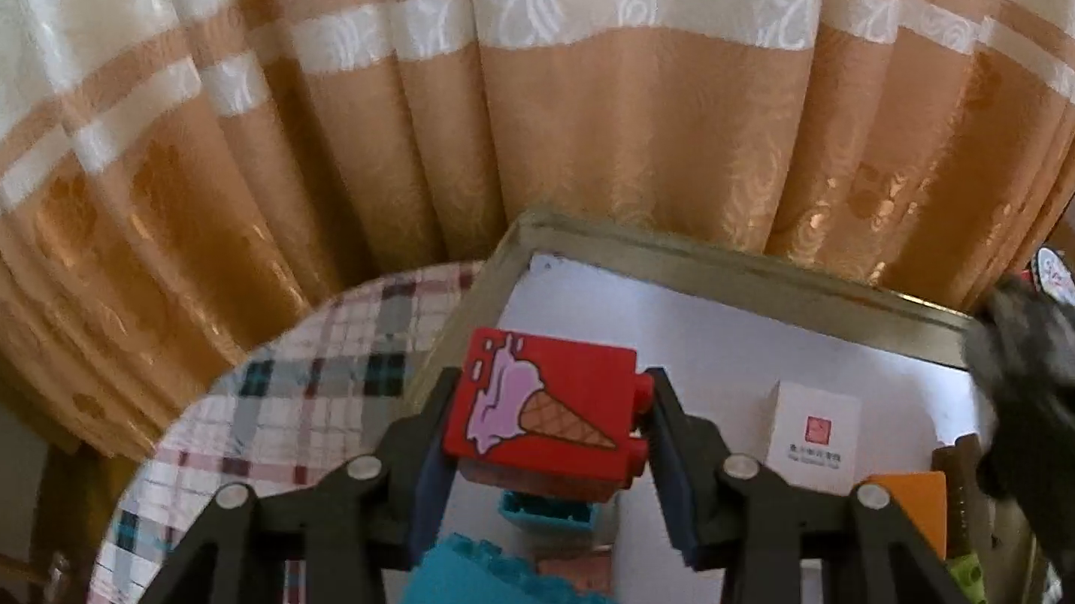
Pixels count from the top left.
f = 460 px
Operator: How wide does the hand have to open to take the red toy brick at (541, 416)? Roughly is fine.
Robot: ~4 centimeters.
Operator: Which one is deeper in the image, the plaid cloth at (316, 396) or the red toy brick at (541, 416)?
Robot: The plaid cloth.
